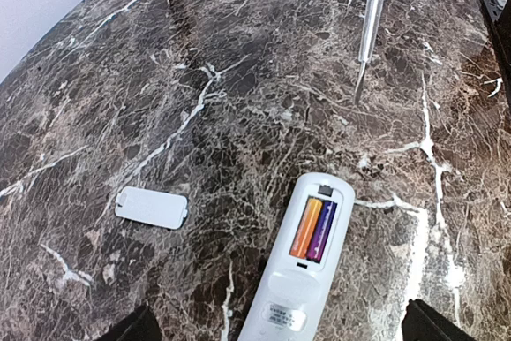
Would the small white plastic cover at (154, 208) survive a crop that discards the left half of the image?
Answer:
no
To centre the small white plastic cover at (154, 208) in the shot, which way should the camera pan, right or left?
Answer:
left
